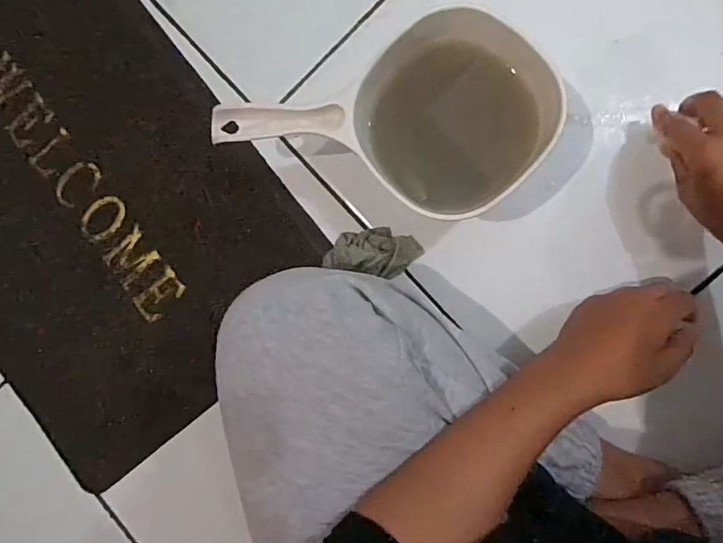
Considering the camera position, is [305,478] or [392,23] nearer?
[305,478]

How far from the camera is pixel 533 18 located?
450 millimetres

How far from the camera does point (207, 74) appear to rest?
506 millimetres

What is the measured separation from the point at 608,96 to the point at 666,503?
1.128 ft

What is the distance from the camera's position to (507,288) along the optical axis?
1.530 feet

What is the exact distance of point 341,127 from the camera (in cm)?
37.1

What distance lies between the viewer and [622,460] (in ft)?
1.377

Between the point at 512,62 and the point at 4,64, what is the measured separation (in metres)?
0.536

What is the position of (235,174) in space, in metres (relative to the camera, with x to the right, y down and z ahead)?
(-0.131, -0.101, 0.508)

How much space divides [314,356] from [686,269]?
0.344 meters

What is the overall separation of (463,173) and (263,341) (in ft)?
0.676

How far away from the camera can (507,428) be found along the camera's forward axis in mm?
322

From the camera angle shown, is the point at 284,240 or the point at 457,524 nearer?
the point at 457,524

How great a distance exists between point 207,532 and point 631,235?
0.539 metres

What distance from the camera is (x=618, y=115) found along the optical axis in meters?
0.439

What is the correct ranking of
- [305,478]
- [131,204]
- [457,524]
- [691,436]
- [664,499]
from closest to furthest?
[457,524] → [305,478] → [664,499] → [691,436] → [131,204]

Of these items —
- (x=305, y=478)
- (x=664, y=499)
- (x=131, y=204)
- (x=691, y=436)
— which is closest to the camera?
(x=305, y=478)

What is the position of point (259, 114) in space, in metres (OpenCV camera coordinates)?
(-0.085, -0.130, 0.401)

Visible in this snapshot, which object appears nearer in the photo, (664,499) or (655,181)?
(664,499)

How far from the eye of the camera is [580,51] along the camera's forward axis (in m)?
0.445

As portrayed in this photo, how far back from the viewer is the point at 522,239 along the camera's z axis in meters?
0.464

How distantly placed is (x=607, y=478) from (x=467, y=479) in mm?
178

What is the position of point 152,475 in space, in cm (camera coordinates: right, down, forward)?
(-22.5, 21.9, 54.0)
